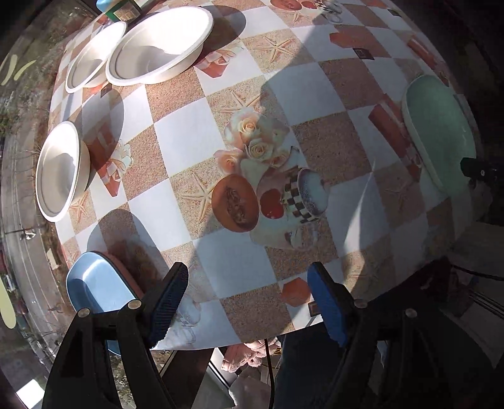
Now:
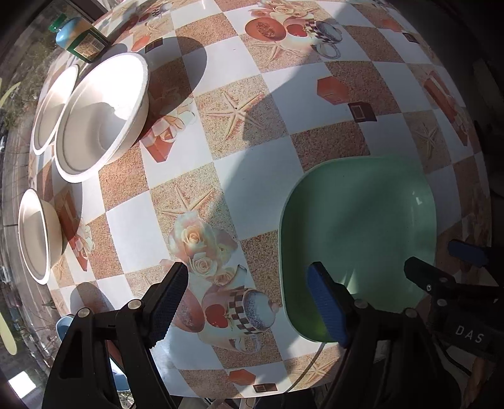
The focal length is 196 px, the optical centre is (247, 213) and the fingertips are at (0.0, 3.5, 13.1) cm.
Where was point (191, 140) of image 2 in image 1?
[243, 62]
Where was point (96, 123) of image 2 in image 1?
[145, 58]
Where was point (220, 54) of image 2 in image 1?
[255, 16]
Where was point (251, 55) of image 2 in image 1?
[279, 18]
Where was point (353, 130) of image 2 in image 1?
[359, 63]
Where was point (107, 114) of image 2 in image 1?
[156, 54]
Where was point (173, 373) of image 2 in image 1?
[214, 308]
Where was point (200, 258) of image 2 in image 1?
[256, 144]
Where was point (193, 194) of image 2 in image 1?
[248, 95]
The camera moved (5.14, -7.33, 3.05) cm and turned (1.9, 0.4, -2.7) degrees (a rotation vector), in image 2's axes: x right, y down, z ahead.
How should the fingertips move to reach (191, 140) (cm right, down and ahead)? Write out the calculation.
Same point in image 1: (243, 62)
Lens distortion: too large to triangulate
Estimated depth ≈ 17.0 cm
Right of the camera ≈ -5.3 cm
Down from the camera ≈ -7.0 cm
Offset = (right, down, depth) − fingertips = (-5.3, -7.0, 17.0) − (0.0, 3.5, 13.1) = (-5.3, -10.5, 3.9) cm
Between the fingers? no
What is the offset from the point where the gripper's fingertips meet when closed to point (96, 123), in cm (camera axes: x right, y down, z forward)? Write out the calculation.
Same point in image 1: (145, 58)
Lens distortion: too large to triangulate
Estimated depth ≈ 17.4 cm
Right of the camera ≈ -19.4 cm
Down from the camera ≈ -11.6 cm
Offset = (right, down, depth) − fingertips = (-19.4, -11.6, 17.4) − (0.0, 3.5, 13.1) = (-19.4, -15.1, 4.3) cm
Between the fingers? no
